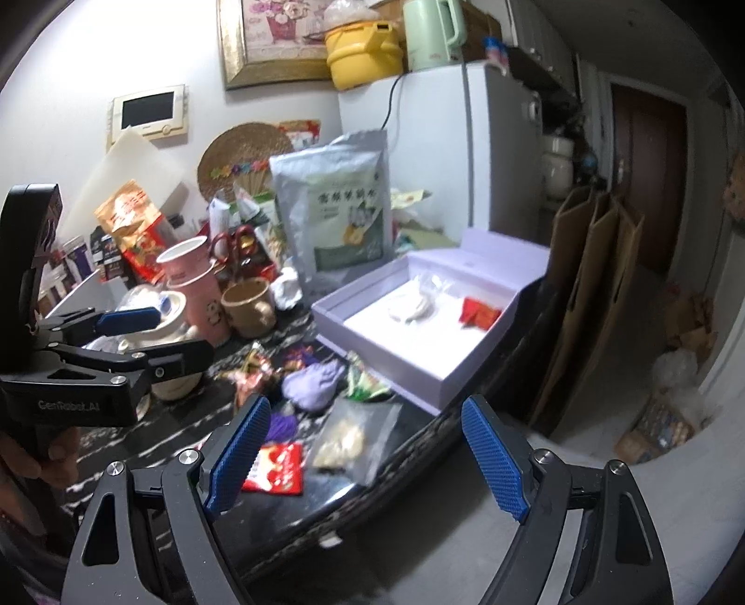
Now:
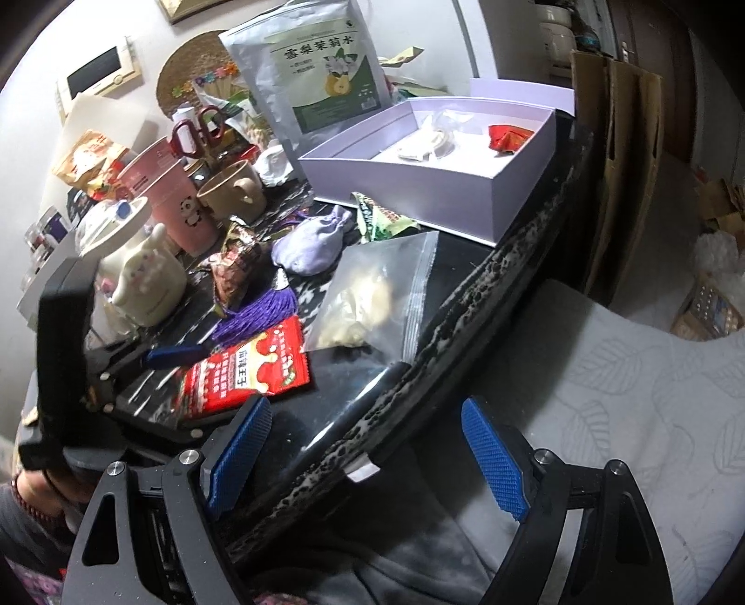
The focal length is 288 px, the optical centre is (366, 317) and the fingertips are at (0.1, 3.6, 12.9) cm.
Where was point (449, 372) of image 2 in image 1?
[392, 489]
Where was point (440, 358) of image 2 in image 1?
[388, 482]
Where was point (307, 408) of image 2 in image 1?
[298, 504]
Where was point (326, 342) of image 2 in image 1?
[318, 464]
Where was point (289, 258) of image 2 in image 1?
[297, 396]
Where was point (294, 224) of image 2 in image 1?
[300, 362]
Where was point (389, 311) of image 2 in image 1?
[361, 451]
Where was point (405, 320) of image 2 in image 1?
[370, 460]
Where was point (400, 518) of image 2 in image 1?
[342, 583]
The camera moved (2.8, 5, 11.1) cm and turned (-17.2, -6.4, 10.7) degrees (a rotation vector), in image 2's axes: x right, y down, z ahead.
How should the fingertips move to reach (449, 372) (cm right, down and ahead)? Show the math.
In image 1: (392, 489)
Lens distortion: too large to triangulate
Estimated depth ≈ 19.1 cm
Right of the camera ≈ 5.7 cm
Down from the camera ≈ 3.8 cm
From the fingertips = (right, down, depth) − fingertips = (5.7, 3.8, 19.1) − (0.1, 3.6, 12.9) = (5.6, 0.2, 6.2) cm
Between the fingers? no
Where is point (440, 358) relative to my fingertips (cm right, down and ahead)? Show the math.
In image 1: (388, 482)
Lens distortion: too large to triangulate
Estimated depth ≈ 17.3 cm
Right of the camera ≈ 4.6 cm
Down from the camera ≈ 2.5 cm
From the fingertips = (right, down, depth) − fingertips = (4.6, 2.5, 17.3) − (0.1, 3.6, 12.9) = (4.5, -1.1, 4.4) cm
Between the fingers? no
